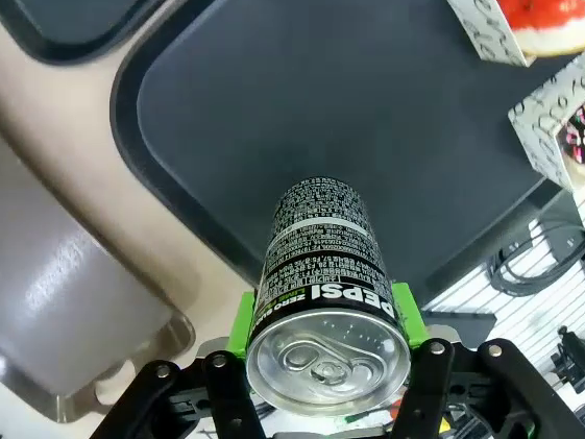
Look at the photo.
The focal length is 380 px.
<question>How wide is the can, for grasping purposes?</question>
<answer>Approximately 1.8 inches</answer>
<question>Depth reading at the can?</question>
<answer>Approximately 4.3 inches</answer>
